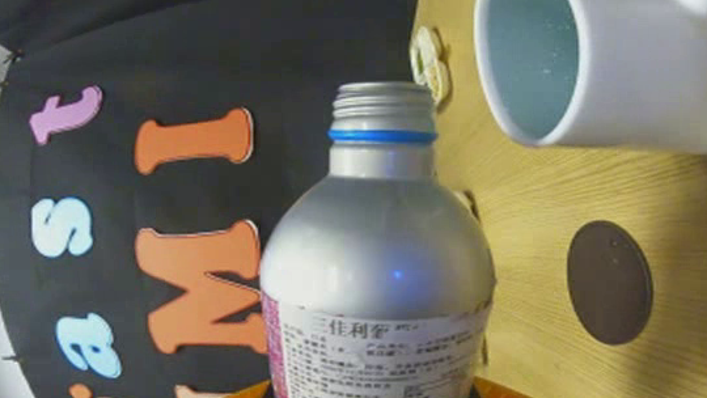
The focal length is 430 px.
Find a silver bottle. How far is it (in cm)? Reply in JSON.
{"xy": [376, 271], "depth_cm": 9.1}
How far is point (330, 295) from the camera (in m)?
0.092
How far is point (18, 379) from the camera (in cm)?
88.6
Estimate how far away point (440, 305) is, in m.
0.093
